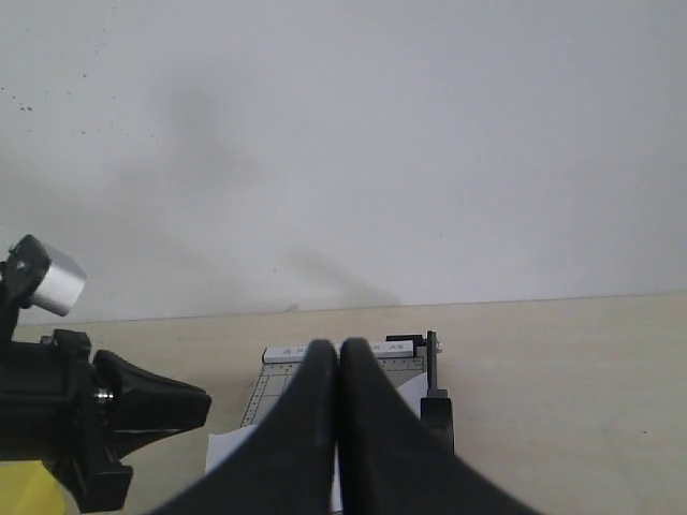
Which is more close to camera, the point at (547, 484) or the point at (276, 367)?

the point at (547, 484)

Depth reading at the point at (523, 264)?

25.9 in

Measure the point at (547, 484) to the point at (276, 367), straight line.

10.9 in

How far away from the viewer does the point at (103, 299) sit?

31.0 in

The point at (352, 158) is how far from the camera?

24.8 in

